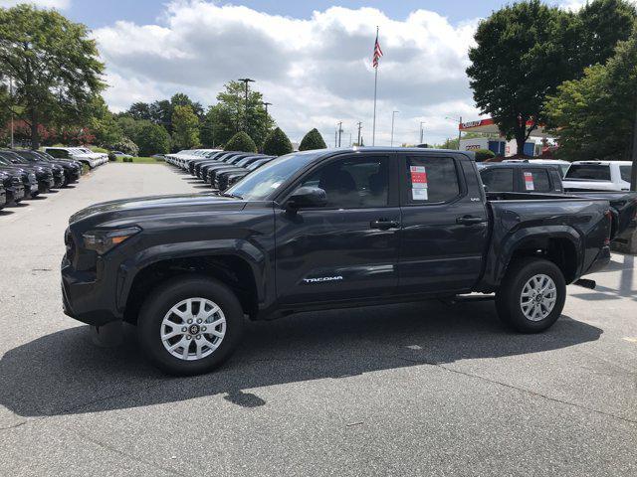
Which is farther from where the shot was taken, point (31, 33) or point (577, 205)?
point (31, 33)

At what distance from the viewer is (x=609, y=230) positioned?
598cm

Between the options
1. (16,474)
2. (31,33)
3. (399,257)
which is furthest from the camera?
(31,33)

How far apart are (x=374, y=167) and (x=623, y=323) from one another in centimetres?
355

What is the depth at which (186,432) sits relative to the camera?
342 cm

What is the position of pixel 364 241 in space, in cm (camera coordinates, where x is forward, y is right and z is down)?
(474, 40, 3)

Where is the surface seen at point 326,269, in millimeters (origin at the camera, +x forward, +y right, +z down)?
(4617, 72, 266)

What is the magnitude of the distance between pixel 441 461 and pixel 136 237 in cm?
261

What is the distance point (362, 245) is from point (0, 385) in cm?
300

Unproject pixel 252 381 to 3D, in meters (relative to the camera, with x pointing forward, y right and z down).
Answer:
(4.24, -0.52, 1.11)

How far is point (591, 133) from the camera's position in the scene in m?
26.4

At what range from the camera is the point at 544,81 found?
129 ft

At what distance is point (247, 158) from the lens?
26000 mm

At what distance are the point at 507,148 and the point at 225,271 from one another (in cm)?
7264

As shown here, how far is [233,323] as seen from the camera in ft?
14.2

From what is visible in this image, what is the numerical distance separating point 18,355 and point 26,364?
250mm

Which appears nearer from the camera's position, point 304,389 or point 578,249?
point 304,389

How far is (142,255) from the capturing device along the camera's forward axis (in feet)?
13.3

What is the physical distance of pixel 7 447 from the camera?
3.18 meters

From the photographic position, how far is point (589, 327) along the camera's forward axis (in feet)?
19.5

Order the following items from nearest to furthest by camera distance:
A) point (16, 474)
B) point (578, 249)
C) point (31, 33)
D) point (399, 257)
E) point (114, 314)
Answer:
point (16, 474), point (114, 314), point (399, 257), point (578, 249), point (31, 33)

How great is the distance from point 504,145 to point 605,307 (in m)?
66.1

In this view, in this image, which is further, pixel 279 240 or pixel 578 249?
pixel 578 249
